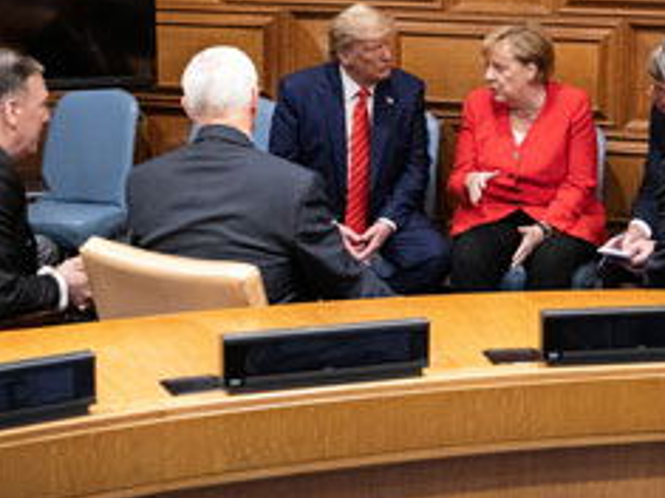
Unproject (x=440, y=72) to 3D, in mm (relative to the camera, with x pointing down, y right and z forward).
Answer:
(-648, 393, 5826)

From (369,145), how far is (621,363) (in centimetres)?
304

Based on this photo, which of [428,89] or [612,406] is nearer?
[612,406]

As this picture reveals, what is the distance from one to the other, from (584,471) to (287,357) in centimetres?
48

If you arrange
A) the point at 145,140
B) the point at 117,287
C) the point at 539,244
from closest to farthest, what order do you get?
the point at 117,287, the point at 539,244, the point at 145,140

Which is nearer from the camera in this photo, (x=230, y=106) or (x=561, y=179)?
(x=230, y=106)

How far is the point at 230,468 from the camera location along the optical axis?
2216mm

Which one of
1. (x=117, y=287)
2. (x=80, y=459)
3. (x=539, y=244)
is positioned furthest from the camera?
(x=539, y=244)

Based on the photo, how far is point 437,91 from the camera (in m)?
5.85

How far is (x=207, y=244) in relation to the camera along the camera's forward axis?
330 cm

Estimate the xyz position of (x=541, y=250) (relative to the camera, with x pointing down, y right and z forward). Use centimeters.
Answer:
(1, 65, 493)

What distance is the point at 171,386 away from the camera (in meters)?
2.27

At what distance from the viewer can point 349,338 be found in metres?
2.31

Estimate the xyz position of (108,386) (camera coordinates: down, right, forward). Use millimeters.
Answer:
(190, -310, 2292)

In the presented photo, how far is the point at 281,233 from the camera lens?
10.8 feet

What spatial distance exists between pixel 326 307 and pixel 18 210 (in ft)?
3.56

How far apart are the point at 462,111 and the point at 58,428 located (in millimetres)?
3679

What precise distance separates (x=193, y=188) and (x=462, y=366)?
44.0 inches

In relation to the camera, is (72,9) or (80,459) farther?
(72,9)

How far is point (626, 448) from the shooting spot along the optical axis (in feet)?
7.81

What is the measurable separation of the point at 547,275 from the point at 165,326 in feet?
7.96

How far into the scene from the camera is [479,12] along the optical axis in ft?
18.8

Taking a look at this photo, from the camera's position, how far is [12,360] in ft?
7.46
